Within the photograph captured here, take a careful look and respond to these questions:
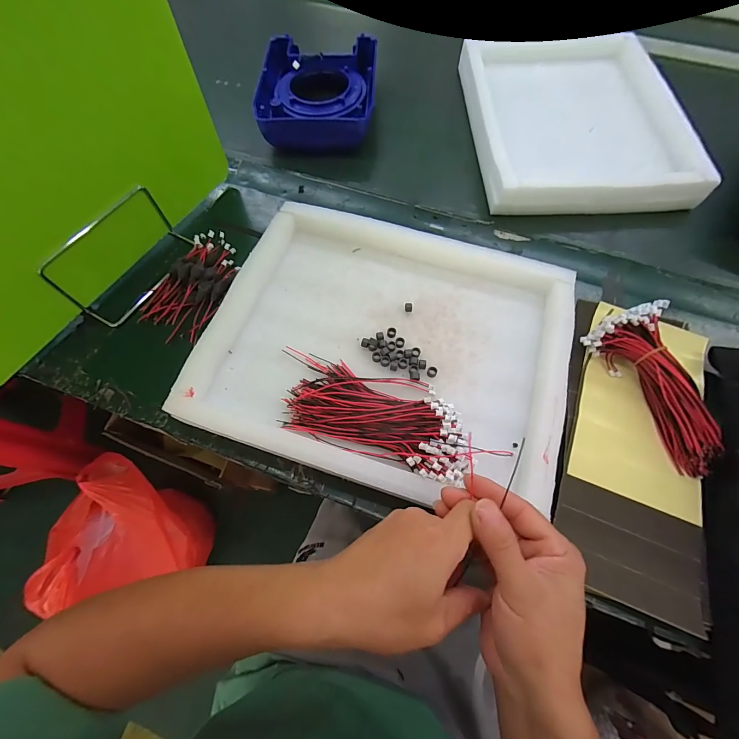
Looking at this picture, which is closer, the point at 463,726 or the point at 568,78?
the point at 463,726

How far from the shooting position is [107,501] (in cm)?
79.8

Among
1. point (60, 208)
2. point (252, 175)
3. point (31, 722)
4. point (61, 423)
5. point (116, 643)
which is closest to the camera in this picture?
point (31, 722)

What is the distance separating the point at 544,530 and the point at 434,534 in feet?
0.25

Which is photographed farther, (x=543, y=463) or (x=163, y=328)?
(x=163, y=328)

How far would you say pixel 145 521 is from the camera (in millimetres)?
795

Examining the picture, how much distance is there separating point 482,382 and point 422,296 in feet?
0.40

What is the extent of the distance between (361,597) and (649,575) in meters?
0.27

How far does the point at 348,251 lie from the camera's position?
0.43 meters

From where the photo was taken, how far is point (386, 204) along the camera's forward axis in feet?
1.60

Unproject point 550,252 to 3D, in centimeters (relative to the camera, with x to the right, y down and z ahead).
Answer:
(23.4, -15.1, 45.3)

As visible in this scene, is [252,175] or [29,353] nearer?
[29,353]

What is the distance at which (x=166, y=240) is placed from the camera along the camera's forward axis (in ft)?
1.49

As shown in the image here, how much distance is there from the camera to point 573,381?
385 mm

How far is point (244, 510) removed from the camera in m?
0.98

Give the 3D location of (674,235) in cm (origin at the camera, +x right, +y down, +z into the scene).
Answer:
(42.4, -18.6, 48.7)

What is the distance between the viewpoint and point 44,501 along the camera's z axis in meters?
1.10

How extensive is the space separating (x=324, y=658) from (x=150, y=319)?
16.69 inches

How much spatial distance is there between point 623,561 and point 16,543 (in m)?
1.53

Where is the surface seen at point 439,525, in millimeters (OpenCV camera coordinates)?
(44, 98, 220)

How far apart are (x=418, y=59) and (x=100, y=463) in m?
1.45

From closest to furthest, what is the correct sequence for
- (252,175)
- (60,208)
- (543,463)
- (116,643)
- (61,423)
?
(116,643) → (543,463) → (60,208) → (252,175) → (61,423)

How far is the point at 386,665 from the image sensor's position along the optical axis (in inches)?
14.76
